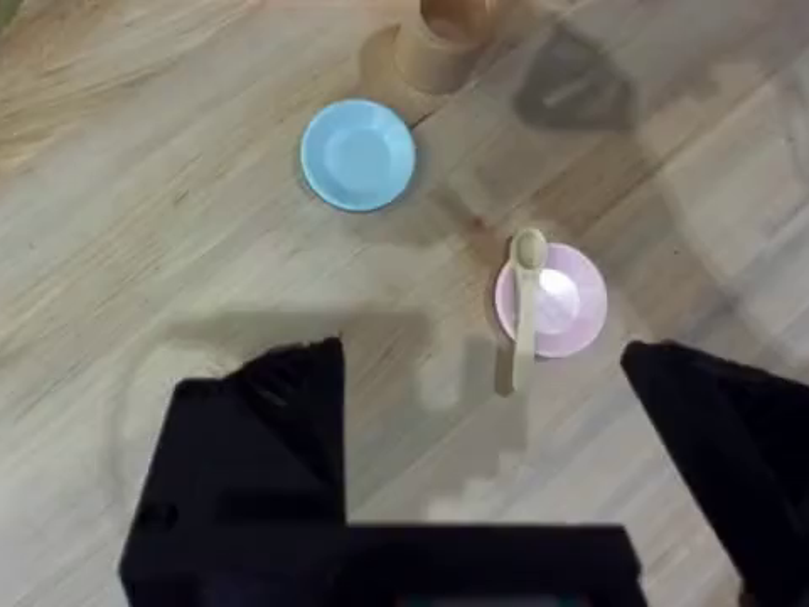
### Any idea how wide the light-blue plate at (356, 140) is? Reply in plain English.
A gripper closing on the light-blue plate at (356, 140) needs an opening of about 79 mm.

